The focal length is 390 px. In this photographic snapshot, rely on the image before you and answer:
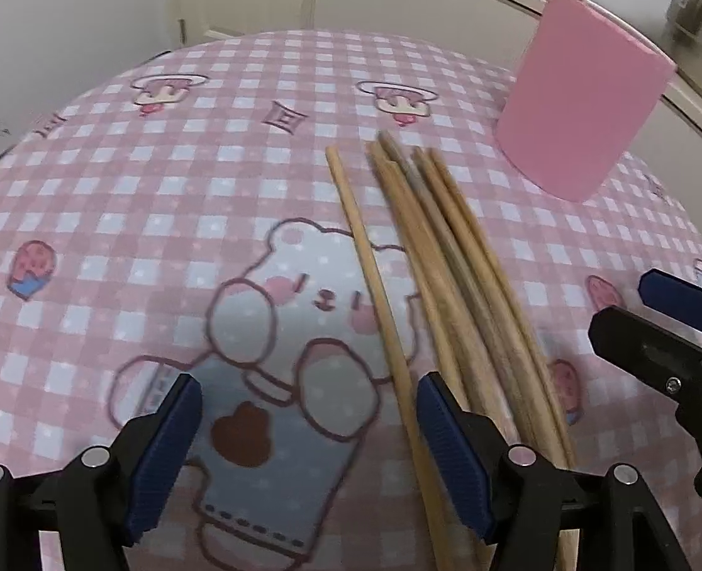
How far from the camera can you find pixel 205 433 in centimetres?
11.2

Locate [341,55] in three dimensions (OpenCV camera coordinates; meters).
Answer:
(-0.003, -0.172, 0.256)

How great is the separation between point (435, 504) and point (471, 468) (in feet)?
0.147

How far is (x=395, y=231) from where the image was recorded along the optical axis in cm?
16.9

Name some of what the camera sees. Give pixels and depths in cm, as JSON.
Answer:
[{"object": "pink cup", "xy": [582, 101], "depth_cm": 15.7}, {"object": "pink checked tablecloth", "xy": [85, 194], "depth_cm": 15.2}]

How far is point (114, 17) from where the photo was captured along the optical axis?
3.263 feet

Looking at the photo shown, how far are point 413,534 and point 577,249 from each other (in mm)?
163

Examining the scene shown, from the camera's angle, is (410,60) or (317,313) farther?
(410,60)

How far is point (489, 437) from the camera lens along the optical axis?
87mm

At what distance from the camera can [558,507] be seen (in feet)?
0.199

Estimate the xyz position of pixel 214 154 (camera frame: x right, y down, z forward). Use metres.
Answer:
(-0.067, -0.066, 0.178)

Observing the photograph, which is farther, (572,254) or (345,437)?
(572,254)

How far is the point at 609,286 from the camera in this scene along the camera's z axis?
17.7 cm

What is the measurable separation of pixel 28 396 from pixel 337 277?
5.09 inches

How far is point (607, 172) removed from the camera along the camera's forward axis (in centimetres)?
19.3

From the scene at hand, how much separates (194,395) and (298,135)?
5.66 inches

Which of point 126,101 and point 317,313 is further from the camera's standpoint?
point 126,101

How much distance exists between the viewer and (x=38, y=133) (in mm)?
172
